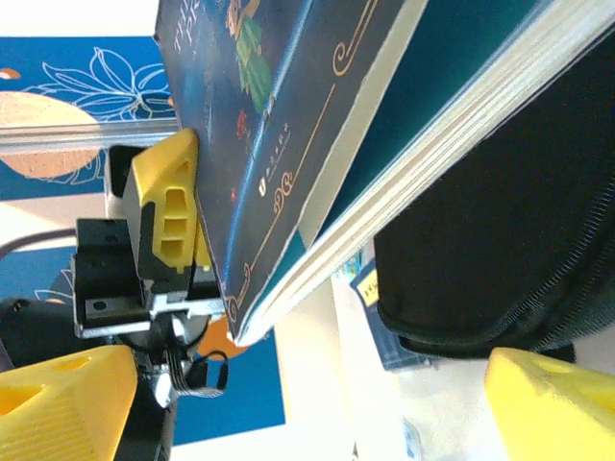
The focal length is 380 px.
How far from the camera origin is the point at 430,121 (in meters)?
0.070

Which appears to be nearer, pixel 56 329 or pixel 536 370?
pixel 536 370

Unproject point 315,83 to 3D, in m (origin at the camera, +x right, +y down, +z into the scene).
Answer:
(0.002, -0.032, 0.082)

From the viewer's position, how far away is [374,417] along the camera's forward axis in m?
0.603

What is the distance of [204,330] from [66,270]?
2.173ft

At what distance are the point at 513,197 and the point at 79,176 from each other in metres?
0.842

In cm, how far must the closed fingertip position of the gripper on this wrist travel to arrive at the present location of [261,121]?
6.8

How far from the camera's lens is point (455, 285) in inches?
9.44

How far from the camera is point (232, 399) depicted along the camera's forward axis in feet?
2.423

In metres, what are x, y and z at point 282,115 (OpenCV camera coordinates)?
(-0.006, -0.030, 0.097)

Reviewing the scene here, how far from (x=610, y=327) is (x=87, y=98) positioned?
820 mm

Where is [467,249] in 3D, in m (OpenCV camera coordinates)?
(0.100, 0.012, 0.233)

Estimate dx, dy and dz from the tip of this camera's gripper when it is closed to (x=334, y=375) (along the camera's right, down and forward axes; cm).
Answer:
(5.8, 26.2, 67.7)

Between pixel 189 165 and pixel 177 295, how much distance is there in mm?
65

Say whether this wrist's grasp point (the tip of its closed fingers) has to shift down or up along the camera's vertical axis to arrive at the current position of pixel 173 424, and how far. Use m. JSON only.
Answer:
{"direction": "down", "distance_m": 0.117}

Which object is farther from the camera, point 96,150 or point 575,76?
point 96,150

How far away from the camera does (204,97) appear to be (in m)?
0.160

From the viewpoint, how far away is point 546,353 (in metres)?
0.222

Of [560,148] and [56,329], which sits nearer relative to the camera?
[560,148]

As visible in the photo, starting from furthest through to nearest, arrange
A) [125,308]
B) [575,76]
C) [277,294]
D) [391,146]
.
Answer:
[125,308] → [575,76] → [277,294] → [391,146]

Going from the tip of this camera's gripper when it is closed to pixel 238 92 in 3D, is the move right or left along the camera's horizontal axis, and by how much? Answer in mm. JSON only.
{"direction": "left", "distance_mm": 23}

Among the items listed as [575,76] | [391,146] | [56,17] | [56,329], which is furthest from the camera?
[56,17]

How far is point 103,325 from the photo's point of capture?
183 mm

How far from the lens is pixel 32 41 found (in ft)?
1.820

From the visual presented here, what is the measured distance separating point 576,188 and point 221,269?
0.494 ft

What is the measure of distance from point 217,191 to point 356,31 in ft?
0.297

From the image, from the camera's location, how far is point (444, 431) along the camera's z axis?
0.379 metres
